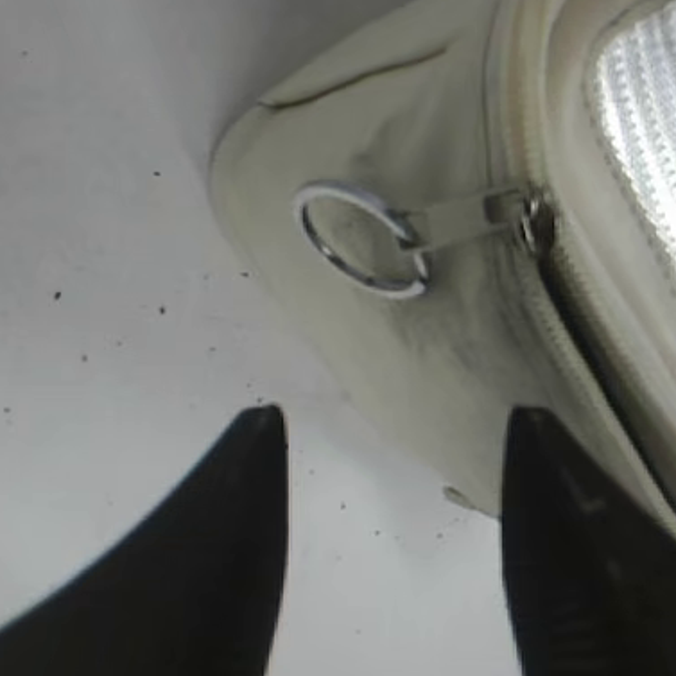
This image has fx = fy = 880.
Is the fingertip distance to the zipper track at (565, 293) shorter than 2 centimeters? no
